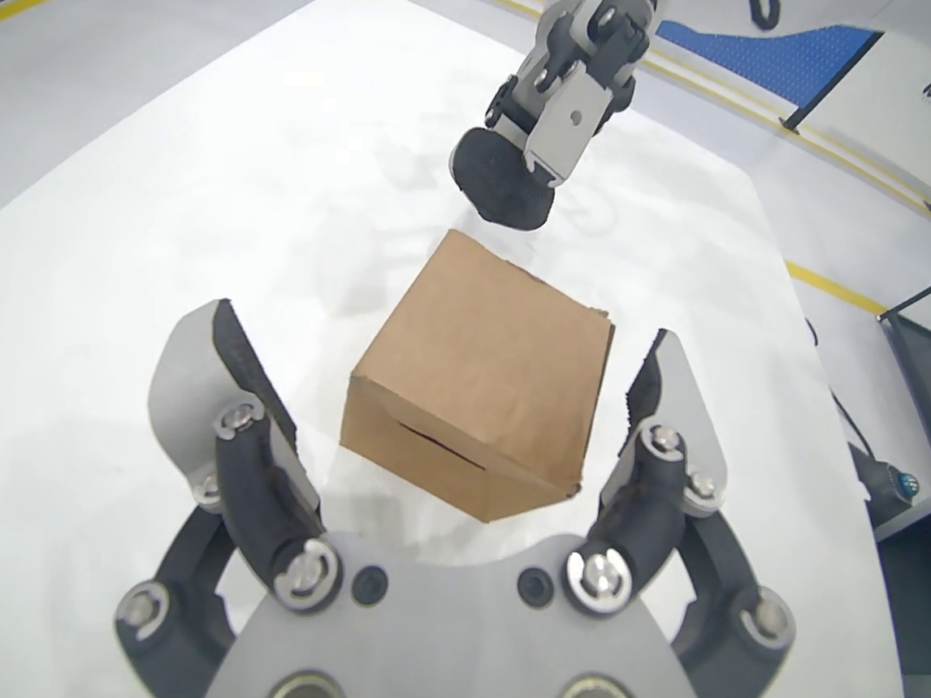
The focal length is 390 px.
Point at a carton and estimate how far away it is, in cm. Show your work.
Pixel: (479, 381)
Edge pixels: (381, 328), (588, 442)
Apparent span = √((588 − 381)² + (442 − 328)²) = 236 px
True span ≈ 8.0 cm
Depth = focal length × true span ÷ apparent span = 390 × 8.0 ÷ 236 = 13.2 cm
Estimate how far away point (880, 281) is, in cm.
172.6
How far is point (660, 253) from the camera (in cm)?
35.4
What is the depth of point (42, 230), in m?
0.190
